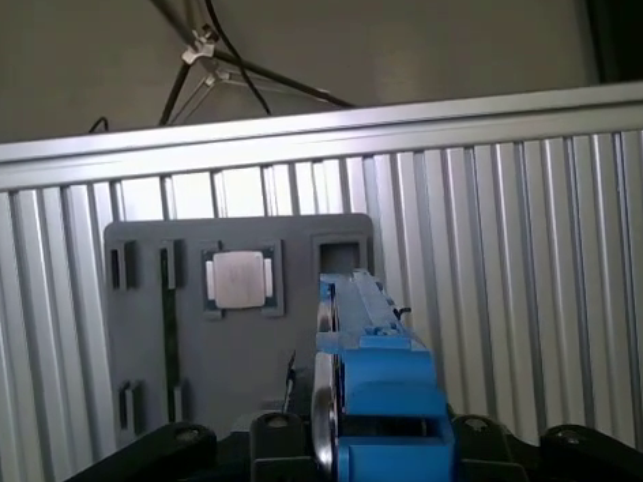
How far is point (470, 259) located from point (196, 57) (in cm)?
63.1

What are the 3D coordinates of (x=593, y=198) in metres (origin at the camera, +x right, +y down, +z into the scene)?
(0.217, -0.034, 0.430)

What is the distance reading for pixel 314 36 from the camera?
1.194 meters

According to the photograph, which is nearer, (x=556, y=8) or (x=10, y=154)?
(x=10, y=154)

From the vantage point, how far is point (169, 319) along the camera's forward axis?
406 millimetres

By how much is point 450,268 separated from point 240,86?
868mm

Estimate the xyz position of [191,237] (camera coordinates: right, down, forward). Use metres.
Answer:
(-0.099, -0.003, 0.412)

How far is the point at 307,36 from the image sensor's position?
1194 mm

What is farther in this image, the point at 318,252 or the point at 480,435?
the point at 318,252

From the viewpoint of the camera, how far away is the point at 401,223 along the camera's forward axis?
426mm

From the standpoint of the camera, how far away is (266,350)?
418 millimetres

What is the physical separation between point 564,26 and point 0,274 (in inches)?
49.20

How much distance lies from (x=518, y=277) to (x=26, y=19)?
123.1 centimetres

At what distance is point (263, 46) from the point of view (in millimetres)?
1190

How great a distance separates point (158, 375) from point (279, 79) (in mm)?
861

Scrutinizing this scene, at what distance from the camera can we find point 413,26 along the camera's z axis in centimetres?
120.4

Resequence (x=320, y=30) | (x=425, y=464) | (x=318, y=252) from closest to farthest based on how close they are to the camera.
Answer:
(x=425, y=464) < (x=318, y=252) < (x=320, y=30)

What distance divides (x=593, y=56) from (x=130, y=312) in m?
1.211

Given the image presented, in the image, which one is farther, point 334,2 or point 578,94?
point 334,2

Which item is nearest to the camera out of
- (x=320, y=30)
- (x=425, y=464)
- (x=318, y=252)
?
(x=425, y=464)

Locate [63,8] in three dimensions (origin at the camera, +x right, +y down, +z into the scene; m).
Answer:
(-0.580, -0.522, 1.183)

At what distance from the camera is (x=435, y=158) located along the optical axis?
16.71 inches

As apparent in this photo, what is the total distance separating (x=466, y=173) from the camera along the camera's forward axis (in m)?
0.427
